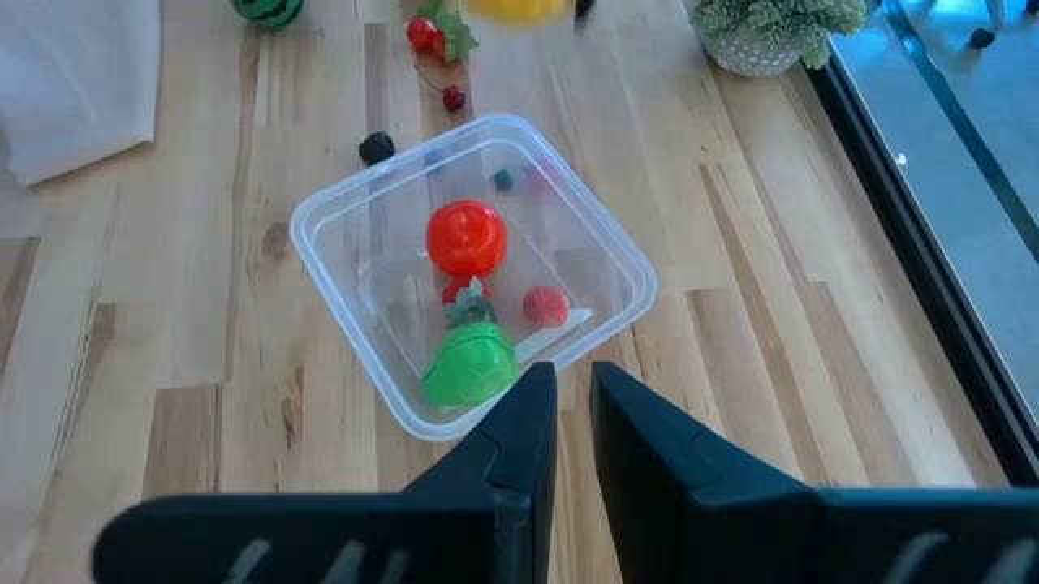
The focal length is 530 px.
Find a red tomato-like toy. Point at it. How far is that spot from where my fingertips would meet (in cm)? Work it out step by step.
Where the fingertips would meet: at (574, 383), depth ≈ 10.9 cm
Red tomato-like toy: at (466, 224), depth ≈ 34.1 cm
Forward = object depth - fingertip depth = 34.1 - 10.9 = 23.2 cm
Right of the fingertips ≈ -4.7 cm
Down from the fingertips ≈ -6.3 cm
Total distance = √(forward² + right² + down²) = √(23.2² + (-4.7)² + (-6.3)²) = 24.5 cm
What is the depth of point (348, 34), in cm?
45.7
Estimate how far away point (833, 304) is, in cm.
39.7
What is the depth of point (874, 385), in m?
0.373
